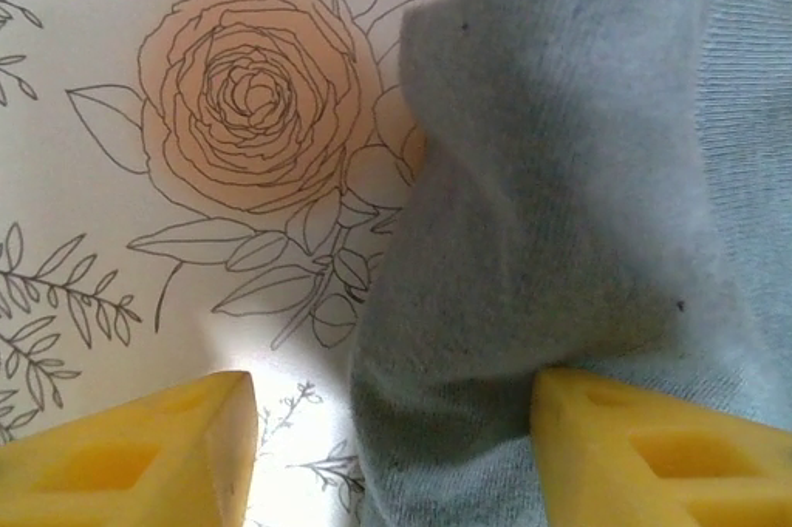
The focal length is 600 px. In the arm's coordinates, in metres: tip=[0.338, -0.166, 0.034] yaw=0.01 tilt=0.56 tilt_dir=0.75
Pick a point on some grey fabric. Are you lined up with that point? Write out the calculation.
Grey fabric: pixel (619, 214)
Going straight down, the gripper lands at: (383, 386)
Offset right in the image ≈ 0.027 m
Offset up in the image ≈ 0.029 m
Image right, in the arm's axes = (cos(yaw), sin(yaw)) = (cos(0.01), sin(0.01)) = (1.000, 0.010)
Image up, in the arm's axes = (-sin(yaw), cos(yaw)) = (-0.010, 1.000)
Move = offset right * image right + offset up * image up = 0.027 * (1.000, 0.010) + 0.029 * (-0.010, 1.000) = (0.027, 0.029) m
Target = tip + move = (0.338, -0.166) + (0.027, 0.029) = (0.365, -0.137) m
Length of the move = sqrt(0.027^2 + 0.029^2) = 0.040 m
Lined up (within 0.02 m)? 0.040 >= 0.02, so no
